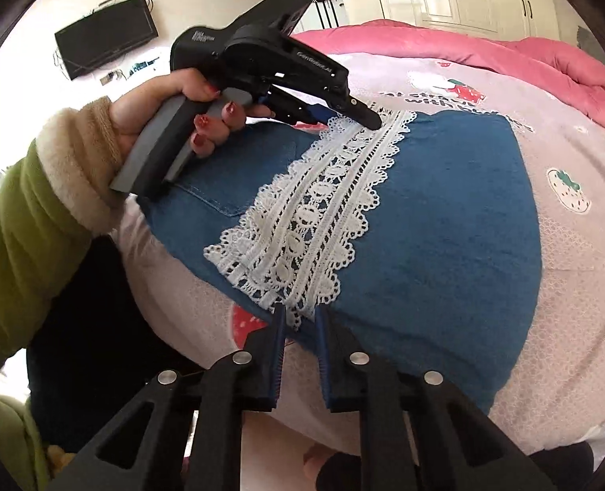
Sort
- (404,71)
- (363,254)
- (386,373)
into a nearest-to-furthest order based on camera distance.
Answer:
1. (386,373)
2. (363,254)
3. (404,71)

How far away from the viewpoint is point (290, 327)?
0.404 feet

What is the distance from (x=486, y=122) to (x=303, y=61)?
0.510 ft

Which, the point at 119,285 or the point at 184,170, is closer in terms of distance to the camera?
the point at 184,170

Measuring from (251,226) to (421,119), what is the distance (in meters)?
0.162

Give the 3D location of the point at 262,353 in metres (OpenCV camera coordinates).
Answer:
(-0.014, 0.039, 0.081)

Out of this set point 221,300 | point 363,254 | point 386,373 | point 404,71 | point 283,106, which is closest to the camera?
point 386,373

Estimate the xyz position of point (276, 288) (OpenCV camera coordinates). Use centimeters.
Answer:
(-1.4, 2.3, 13.0)

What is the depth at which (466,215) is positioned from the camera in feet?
0.386

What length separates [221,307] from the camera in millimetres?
159

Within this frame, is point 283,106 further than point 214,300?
Yes

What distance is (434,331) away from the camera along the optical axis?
9.3 cm

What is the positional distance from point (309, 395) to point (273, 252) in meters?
0.084

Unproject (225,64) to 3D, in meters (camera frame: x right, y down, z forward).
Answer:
(-0.050, -0.121, 0.123)

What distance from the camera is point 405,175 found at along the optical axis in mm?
141

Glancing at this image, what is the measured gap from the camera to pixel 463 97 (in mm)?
267

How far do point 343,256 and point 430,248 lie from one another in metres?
0.047

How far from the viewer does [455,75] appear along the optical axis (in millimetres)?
343

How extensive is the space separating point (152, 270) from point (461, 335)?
0.248 m

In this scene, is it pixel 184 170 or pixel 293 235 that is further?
pixel 184 170

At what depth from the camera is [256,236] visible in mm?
149

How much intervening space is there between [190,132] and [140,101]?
0.155 ft

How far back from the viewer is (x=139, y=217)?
9.25 inches
